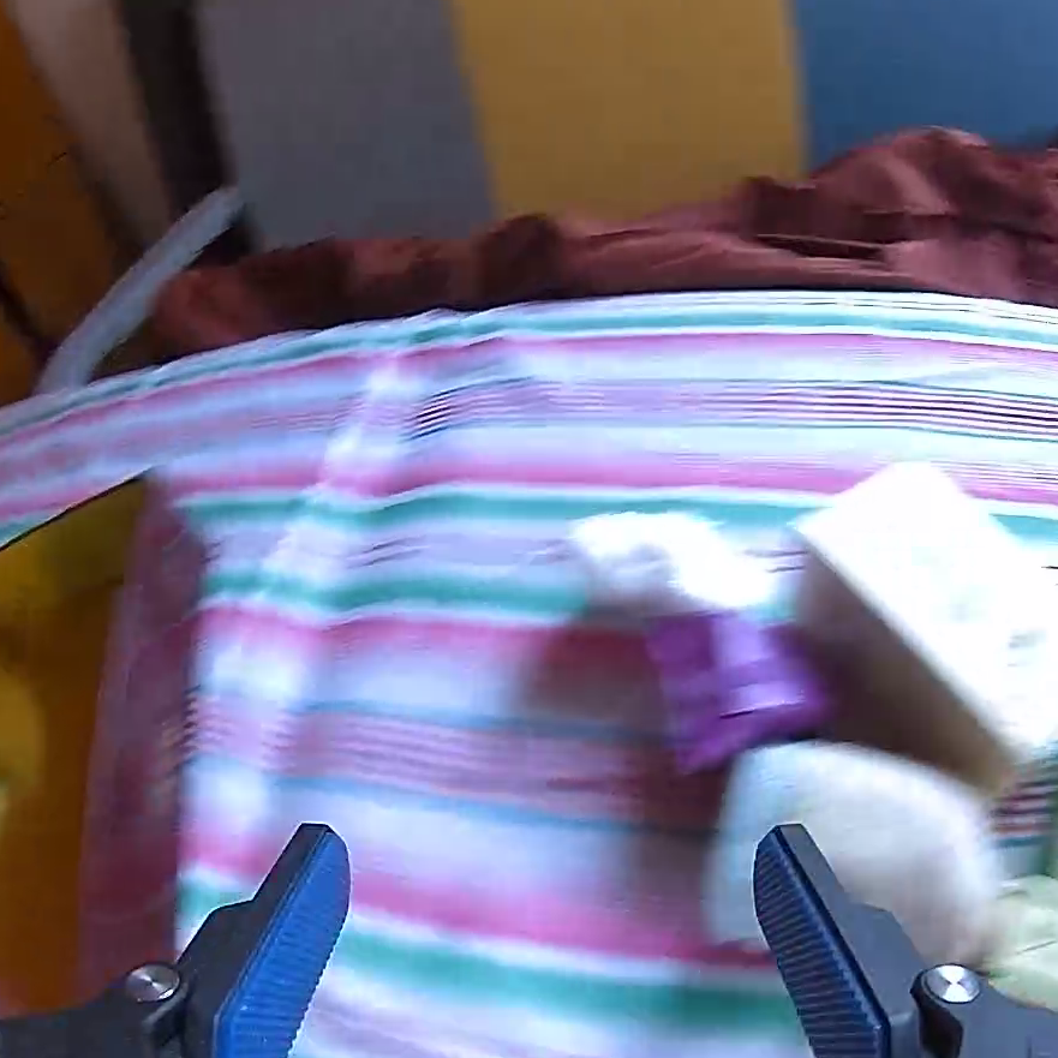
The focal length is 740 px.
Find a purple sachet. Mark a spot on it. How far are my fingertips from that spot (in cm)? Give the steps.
Where the fingertips would meet: at (555, 839), depth: about 12.9 cm
Purple sachet: at (735, 688), depth: about 19.6 cm
Forward = object depth - fingertip depth = 19.6 - 12.9 = 6.7 cm
Right of the fingertips: about 4.9 cm
Down from the fingertips: about -2.2 cm
Straight-line distance = sqrt(forward^2 + right^2 + down^2) = sqrt(6.7^2 + 4.9^2 + (-2.2)^2) = 8.6 cm
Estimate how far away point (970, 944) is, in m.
0.142
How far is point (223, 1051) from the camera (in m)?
0.065
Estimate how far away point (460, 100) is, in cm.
71.1
